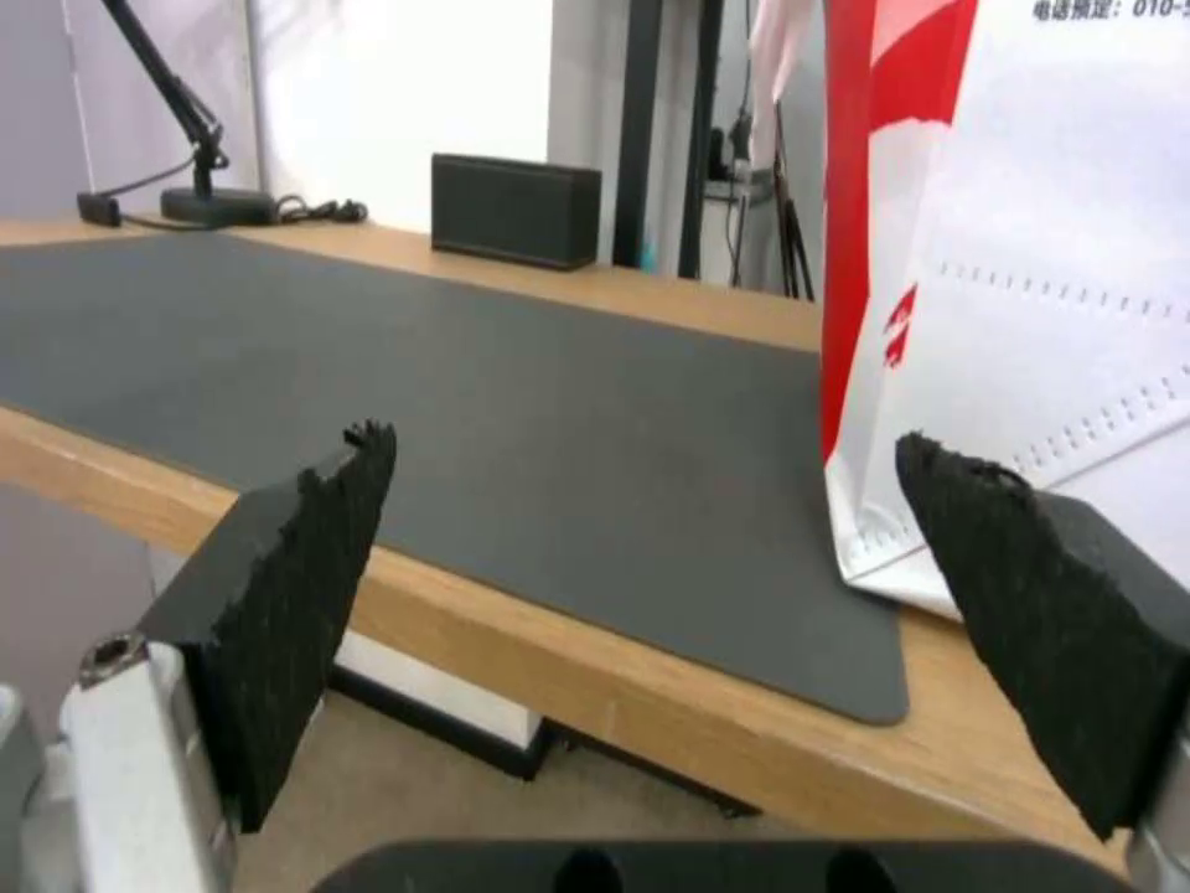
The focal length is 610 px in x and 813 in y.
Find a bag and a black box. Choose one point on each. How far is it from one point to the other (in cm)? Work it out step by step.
Bag: pixel (1005, 320), depth ≈ 20.9 cm
Black box: pixel (502, 208), depth ≈ 78.3 cm
Gap across the image ≈ 33.2 cm
Depth gap = 78.3 - 20.9 = 57.4 cm
Distance = sqrt(gap across the image^2 + depth gap^2) = sqrt(33.2^2 + 57.4^2) = 66.3 cm
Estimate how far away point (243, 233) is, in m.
0.800
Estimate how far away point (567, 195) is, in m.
0.750
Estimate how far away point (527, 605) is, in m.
0.251
